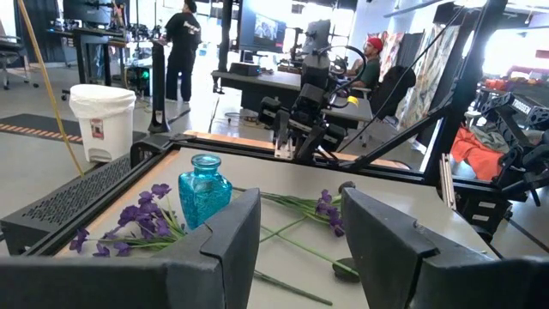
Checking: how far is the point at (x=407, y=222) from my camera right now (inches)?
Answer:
~3.0 in
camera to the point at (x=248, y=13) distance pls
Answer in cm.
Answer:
~120.2 cm
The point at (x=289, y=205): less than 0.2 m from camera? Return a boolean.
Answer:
false
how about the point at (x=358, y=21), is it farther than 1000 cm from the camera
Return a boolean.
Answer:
false
